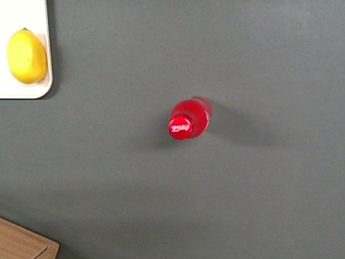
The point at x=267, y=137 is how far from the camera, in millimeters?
568 mm.
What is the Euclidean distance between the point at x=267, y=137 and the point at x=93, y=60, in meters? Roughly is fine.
0.31 m.
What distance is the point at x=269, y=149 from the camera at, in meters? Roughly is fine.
0.57 m.
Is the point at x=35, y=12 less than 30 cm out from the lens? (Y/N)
N.
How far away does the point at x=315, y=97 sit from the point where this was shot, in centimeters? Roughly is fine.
55 cm.
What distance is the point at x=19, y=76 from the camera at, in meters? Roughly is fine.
0.57 m.
